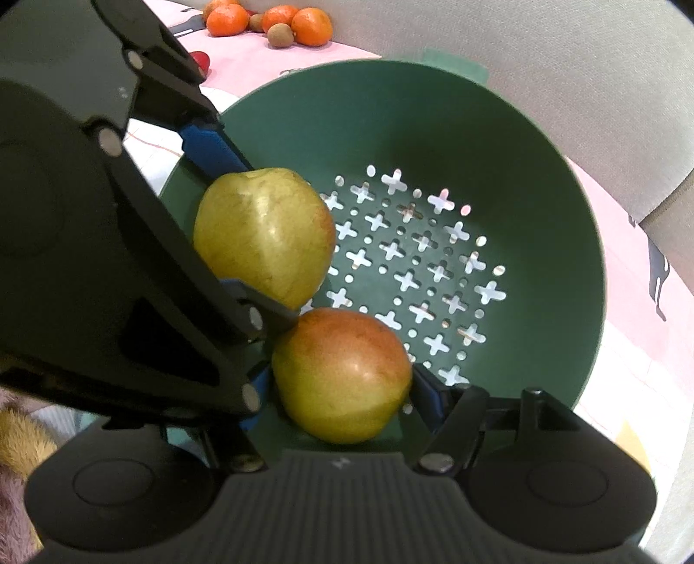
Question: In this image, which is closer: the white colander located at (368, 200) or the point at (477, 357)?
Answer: Not in frame.

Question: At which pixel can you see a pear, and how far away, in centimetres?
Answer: (265, 234), 11.2 cm

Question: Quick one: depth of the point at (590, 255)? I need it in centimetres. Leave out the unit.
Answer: 10.8

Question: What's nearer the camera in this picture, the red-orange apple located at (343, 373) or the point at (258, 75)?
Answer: red-orange apple located at (343, 373)

